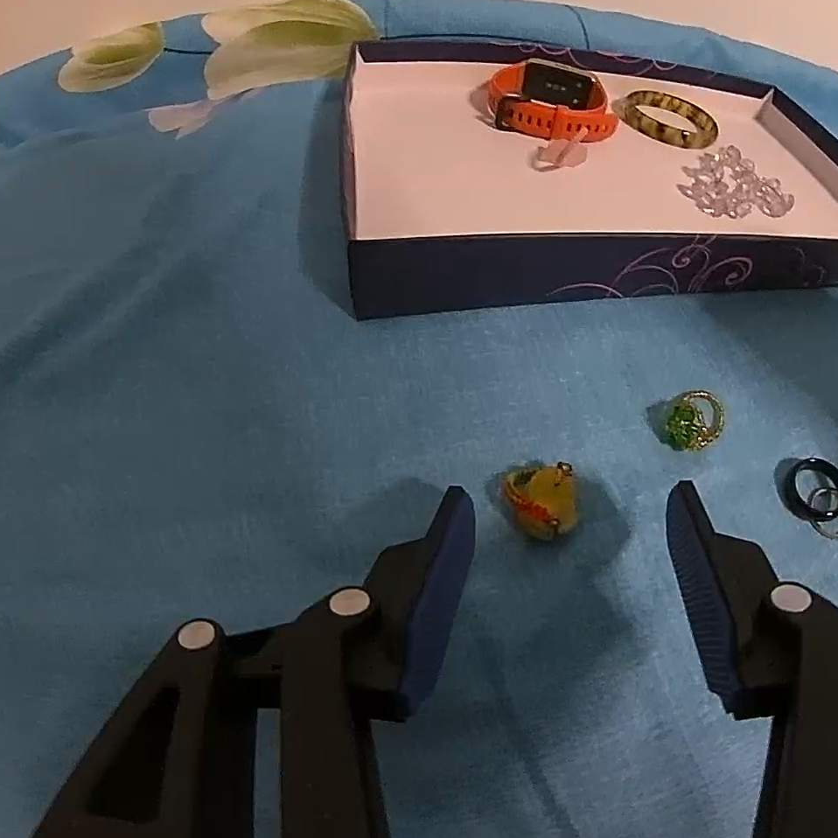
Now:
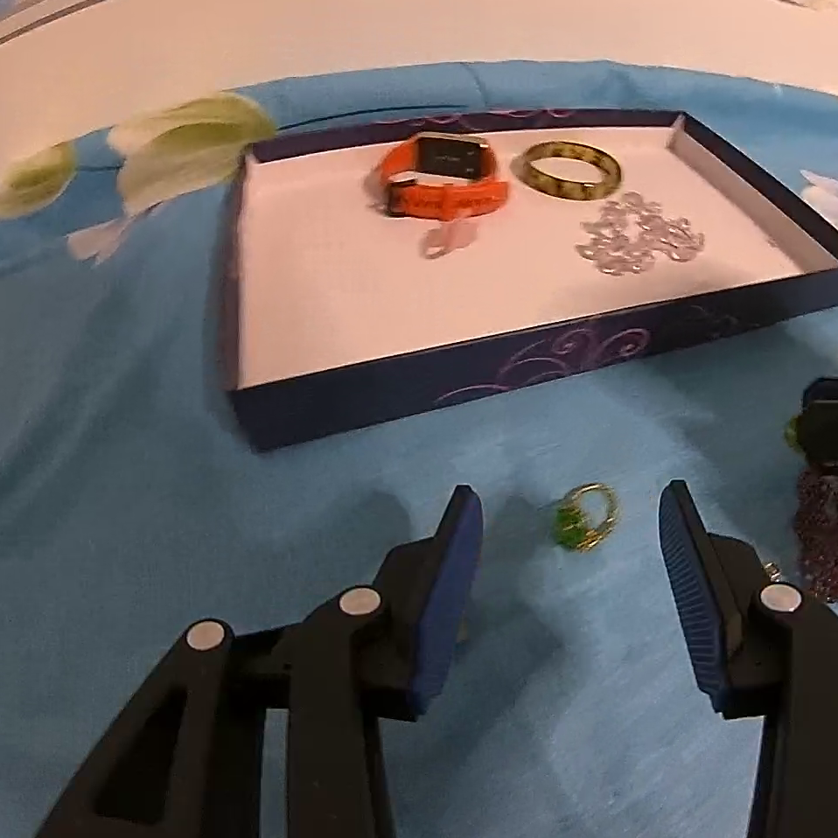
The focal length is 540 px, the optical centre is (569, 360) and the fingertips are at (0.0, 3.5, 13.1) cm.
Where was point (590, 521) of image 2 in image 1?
[703, 420]
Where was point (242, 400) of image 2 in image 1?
[358, 253]
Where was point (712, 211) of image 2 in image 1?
[798, 179]
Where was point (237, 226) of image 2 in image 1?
[348, 108]
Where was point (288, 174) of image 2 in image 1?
[394, 77]
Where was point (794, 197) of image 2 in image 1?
out of view
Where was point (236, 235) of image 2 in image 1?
[348, 116]
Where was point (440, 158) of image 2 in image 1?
[548, 86]
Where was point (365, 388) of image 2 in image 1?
[480, 269]
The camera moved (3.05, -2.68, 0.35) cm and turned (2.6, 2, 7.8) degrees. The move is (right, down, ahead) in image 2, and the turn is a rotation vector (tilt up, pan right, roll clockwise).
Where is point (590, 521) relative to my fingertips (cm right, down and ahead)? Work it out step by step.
Same point in image 1: (703, 420)
Lens distortion: small
Corrected for the turn = (703, 420) rotated by (-2.6, -2, -7.8) degrees = (692, 427)
Disparity in x = 692 - 590 = 102 px
Pixels from centre = 692 - 569 = 123 px
Depth = (focal length * move right - pixels from centre * move ahead) / disparity = (540 * 3.05 - 123 * 0.35) / 102 = (1647 - 43.05) / 102 = 1603.95 / 102 = 15.7 cm
Right of the camera = (x - centre x) * depth / focal length = (590 - 569) * 15.7 / 540 = 0.6 cm
Down from the camera = (y - centre y) * depth / focal length = (521 - 360) * 15.7 / 540 = 4.7 cm
From the fingertips = (right, down, depth) - fingertips = (0.6, 4.7, 15.7) - (0.0, 3.5, 13.1) = (0.6, 1.2, 2.6) cm
Between the fingers? no
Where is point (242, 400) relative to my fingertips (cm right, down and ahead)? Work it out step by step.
Same point in image 1: (358, 253)
Lens distortion: too large to triangulate
Estimated depth ≈ 13.8 cm
Right of the camera ≈ -9.7 cm
Down from the camera ≈ 1.2 cm
From the fingertips = (right, down, depth) - fingertips = (-9.7, 1.2, 13.8) - (0.0, 3.5, 13.1) = (-9.7, -2.3, 0.7) cm
Between the fingers? no
